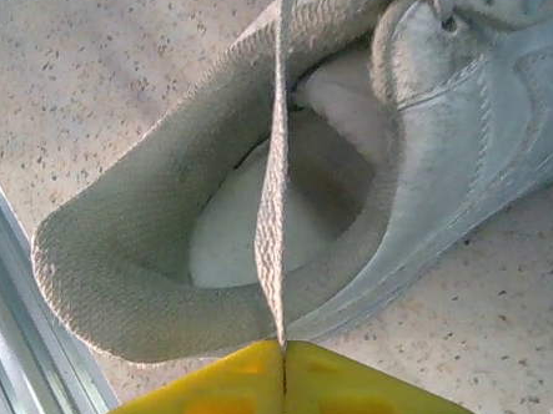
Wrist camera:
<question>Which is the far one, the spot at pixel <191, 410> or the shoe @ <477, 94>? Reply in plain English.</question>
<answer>The shoe @ <477, 94> sits farther back.</answer>
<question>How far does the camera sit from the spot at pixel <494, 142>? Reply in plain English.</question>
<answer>It's about 11.8 centimeters away.</answer>
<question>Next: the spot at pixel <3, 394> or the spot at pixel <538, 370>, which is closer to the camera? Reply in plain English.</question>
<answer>That would be the spot at pixel <538, 370>.</answer>
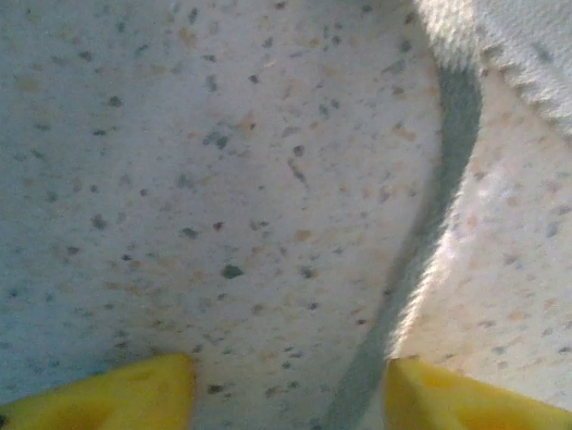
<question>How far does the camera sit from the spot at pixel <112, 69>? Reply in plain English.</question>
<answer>It's about 8.0 centimeters away.</answer>
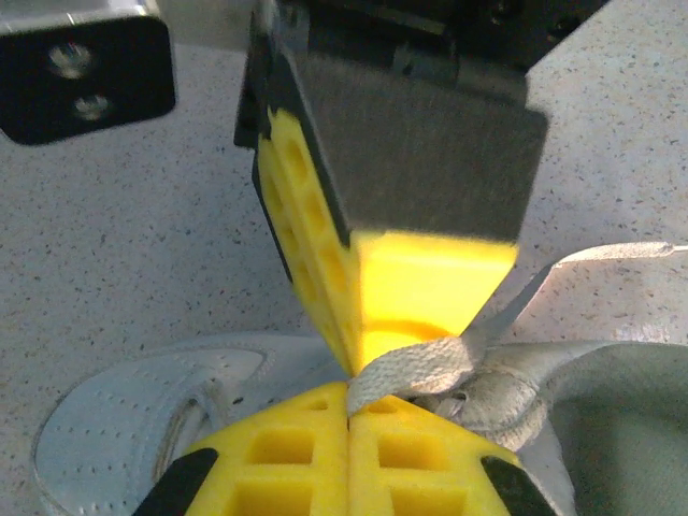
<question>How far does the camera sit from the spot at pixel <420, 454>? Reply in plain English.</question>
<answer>It's about 7.2 centimeters away.</answer>
